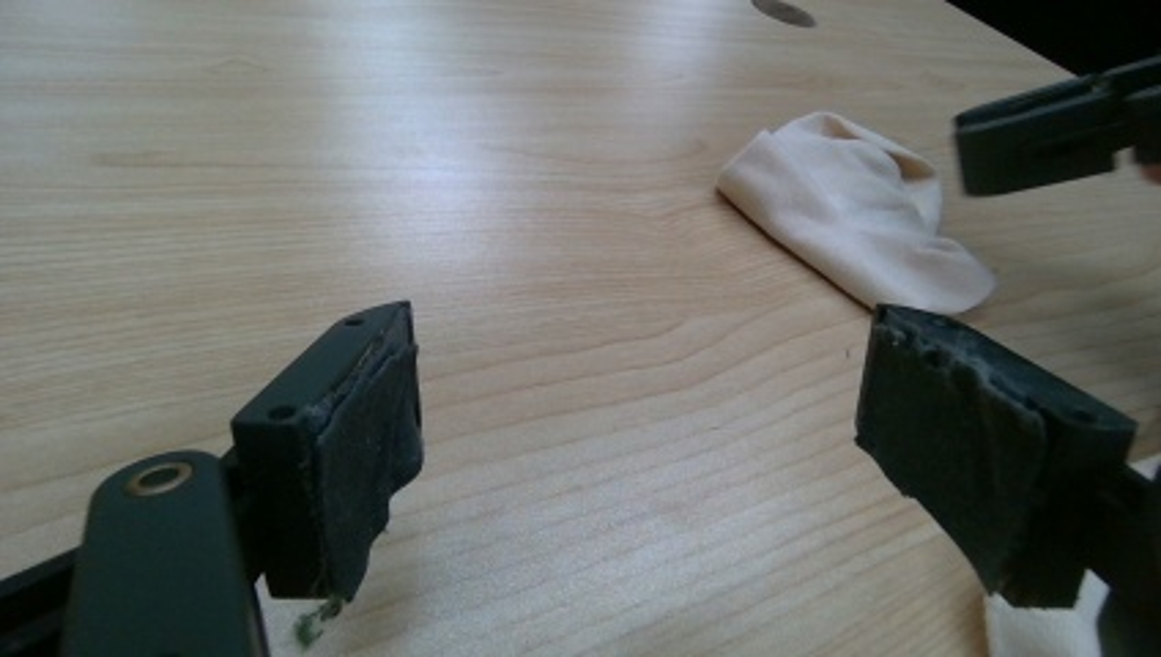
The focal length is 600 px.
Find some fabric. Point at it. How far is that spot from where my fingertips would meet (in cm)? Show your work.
Where the fingertips would meet: pixel (631, 368), depth ≈ 11.4 cm
Fabric: pixel (833, 187), depth ≈ 22.9 cm
Forward = object depth - fingertip depth = 22.9 - 11.4 = 11.5 cm
Right of the fingertips ≈ 8.8 cm
Down from the fingertips ≈ -6.2 cm
Distance = √(forward² + right² + down²) = √(11.5² + 8.8² + (-6.2)²) = 15.8 cm
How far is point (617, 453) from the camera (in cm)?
14.2
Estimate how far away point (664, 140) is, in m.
0.251
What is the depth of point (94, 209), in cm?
15.6
